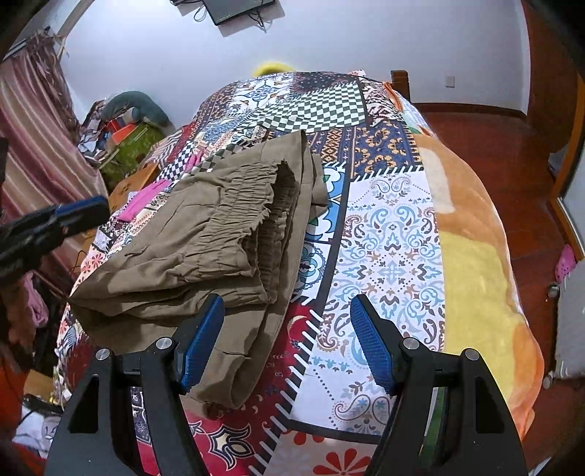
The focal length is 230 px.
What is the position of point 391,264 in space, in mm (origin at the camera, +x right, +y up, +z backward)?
(91, -19, -181)

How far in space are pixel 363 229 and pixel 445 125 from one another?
5.117ft

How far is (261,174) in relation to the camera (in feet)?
0.710

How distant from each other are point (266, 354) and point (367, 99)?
0.469m

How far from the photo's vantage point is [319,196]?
24.9 cm

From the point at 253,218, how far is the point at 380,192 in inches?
5.97

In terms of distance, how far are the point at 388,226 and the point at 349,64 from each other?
1.449 m

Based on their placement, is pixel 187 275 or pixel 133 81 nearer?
pixel 187 275

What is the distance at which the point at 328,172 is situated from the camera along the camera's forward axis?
295mm

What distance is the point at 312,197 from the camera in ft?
0.807

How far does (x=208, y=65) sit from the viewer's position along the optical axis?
1.108m

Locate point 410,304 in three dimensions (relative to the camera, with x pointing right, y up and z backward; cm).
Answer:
(9.7, -4.8, -15.3)

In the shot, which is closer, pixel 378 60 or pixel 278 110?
pixel 278 110

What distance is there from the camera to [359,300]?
4.13 inches

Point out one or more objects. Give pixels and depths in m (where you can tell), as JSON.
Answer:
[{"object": "pants", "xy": [205, 234]}, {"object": "bed", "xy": [395, 234], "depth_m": 0.199}]

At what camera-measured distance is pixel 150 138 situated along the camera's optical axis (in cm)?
138.6

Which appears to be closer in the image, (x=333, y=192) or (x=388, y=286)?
(x=388, y=286)

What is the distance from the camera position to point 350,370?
0.449 ft
